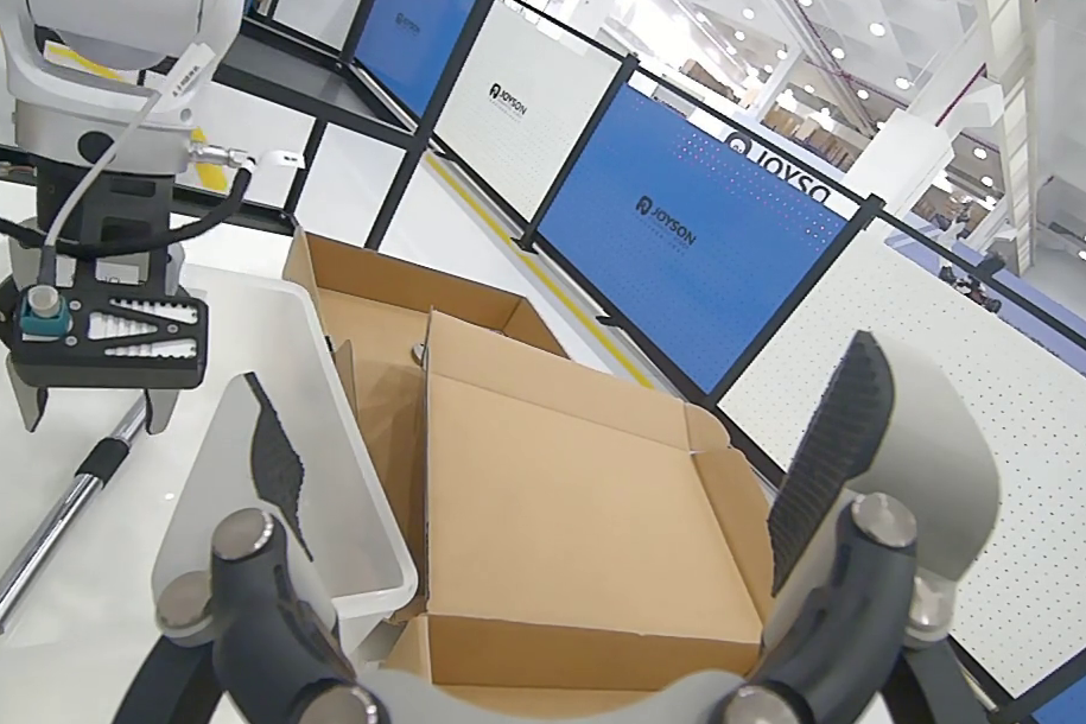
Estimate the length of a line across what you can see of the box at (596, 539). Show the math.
Real size ≈ 25.6 cm
Edges: (592, 689), (602, 372)
Size in pixels = √((602 − 592)² + (689 − 372)²) = 317 px
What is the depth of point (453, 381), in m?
0.454
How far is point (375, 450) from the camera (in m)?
0.424
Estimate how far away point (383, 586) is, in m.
0.298
